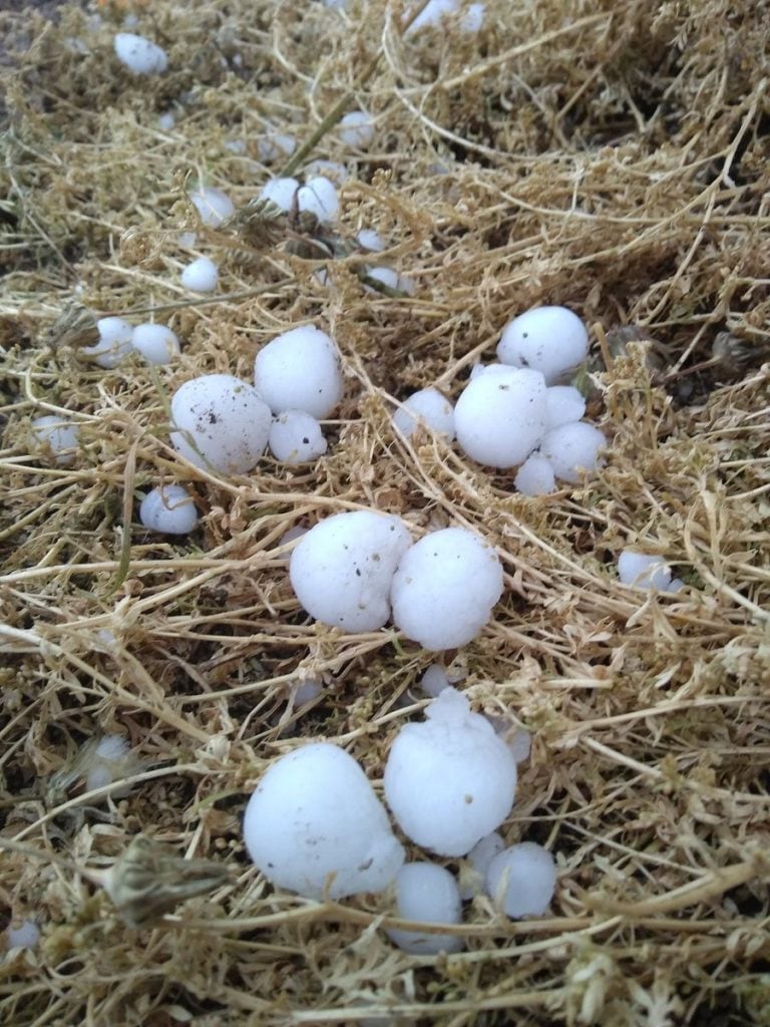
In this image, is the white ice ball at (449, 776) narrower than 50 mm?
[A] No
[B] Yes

B

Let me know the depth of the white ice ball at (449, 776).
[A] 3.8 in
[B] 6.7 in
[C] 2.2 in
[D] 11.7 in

D

